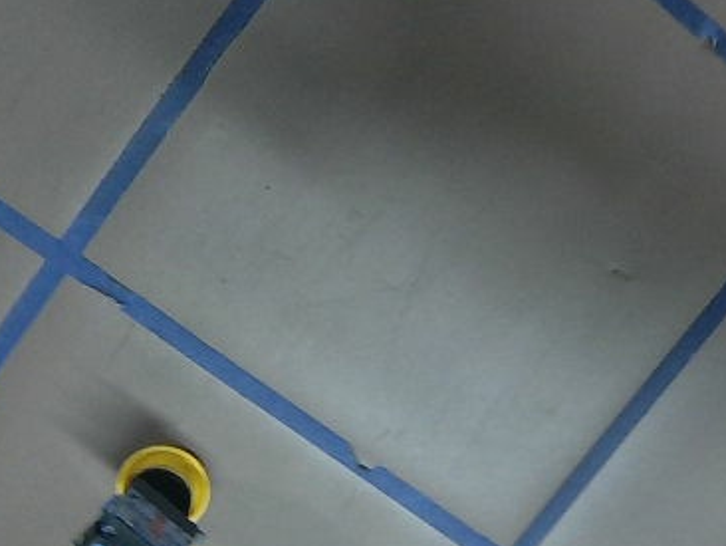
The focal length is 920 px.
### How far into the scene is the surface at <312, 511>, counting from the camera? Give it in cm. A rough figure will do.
Looks like 42 cm.

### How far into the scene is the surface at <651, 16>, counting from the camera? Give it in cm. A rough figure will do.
Looks like 38 cm.

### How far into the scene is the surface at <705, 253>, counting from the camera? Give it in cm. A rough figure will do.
Looks like 40 cm.

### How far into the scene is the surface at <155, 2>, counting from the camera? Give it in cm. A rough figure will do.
Looks like 38 cm.

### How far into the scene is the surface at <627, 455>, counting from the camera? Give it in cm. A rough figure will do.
Looks like 41 cm.

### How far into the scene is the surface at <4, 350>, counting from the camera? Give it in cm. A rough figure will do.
Looks like 40 cm.

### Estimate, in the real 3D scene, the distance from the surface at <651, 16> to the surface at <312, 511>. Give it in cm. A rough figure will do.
Approximately 26 cm.

